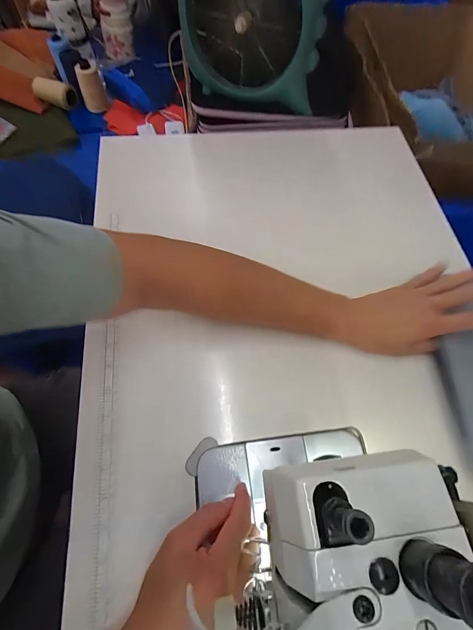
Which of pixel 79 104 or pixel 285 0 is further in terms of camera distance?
pixel 79 104

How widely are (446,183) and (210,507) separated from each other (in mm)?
802

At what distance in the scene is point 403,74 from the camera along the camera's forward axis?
99.4 centimetres

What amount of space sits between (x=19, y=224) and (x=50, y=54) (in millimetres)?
1064

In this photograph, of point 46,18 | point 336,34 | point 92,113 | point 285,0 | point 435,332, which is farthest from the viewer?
point 46,18

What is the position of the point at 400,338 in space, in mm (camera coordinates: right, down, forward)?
(188, 28, 366)

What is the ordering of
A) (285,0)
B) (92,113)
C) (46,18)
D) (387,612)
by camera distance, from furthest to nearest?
(46,18)
(92,113)
(285,0)
(387,612)

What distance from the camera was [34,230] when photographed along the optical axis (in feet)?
0.798

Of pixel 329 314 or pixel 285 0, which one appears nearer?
pixel 329 314

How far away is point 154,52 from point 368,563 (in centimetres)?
133.7

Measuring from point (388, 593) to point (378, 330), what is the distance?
287mm

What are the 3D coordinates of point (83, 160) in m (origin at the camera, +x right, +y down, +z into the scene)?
(-0.405, -0.411, 0.844)

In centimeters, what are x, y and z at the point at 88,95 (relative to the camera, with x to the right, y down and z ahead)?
(-41.5, -61.7, 89.5)

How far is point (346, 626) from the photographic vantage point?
110 millimetres

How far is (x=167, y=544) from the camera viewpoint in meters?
0.264

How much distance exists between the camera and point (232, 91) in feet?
1.930

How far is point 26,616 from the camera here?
426mm

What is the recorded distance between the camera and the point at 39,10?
1.345 metres

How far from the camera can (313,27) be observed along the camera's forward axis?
52.7 centimetres

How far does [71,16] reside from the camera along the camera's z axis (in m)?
0.910

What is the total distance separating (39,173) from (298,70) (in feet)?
2.161

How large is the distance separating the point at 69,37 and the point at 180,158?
2.590ft

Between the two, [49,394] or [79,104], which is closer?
[49,394]
